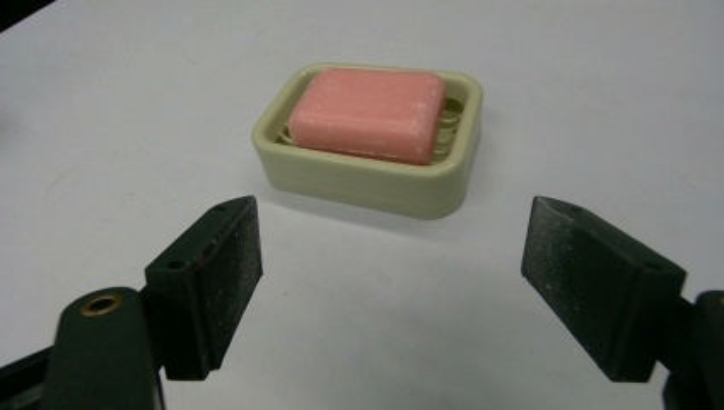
i need the depth for the surface at [391, 359] Answer: Maybe 15.7 cm.
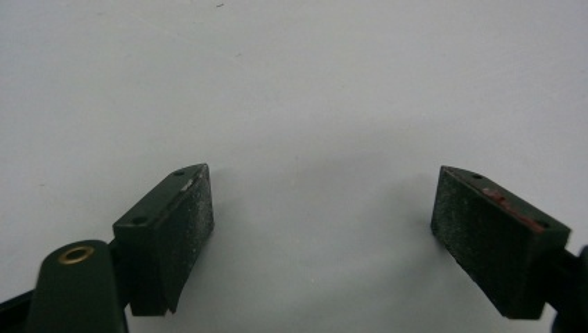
i need the depth for the surface at [6, 143] Answer: Maybe 12.6 cm.
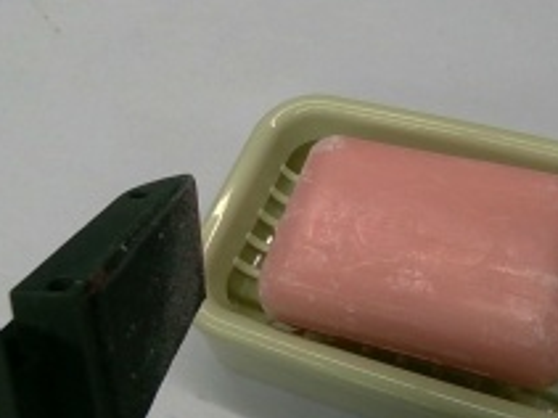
i need the depth for the surface at [321, 342] Answer: Maybe 15.0 cm.
